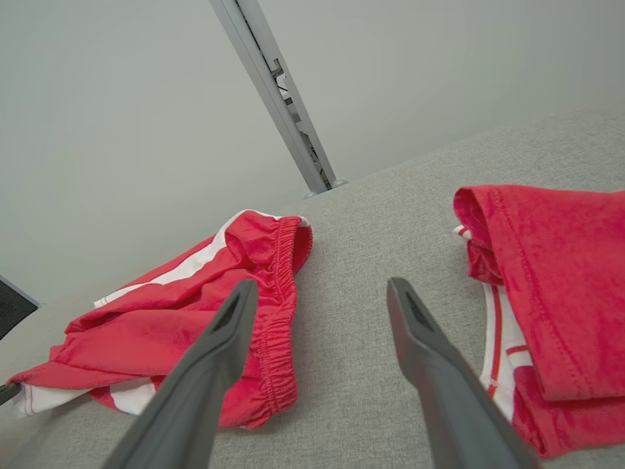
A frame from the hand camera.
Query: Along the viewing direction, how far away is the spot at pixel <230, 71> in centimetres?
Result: Approx. 62 cm
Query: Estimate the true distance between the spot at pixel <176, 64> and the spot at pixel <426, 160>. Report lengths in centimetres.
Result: Approx. 50 cm
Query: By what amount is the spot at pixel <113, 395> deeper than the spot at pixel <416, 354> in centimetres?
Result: Approx. 19 cm
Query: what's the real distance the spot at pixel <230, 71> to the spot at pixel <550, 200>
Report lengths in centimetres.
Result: Approx. 60 cm
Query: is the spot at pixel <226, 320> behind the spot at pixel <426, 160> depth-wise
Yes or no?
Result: No
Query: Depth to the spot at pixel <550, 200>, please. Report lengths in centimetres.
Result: Approx. 17 cm
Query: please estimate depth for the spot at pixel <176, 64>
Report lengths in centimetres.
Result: Approx. 61 cm
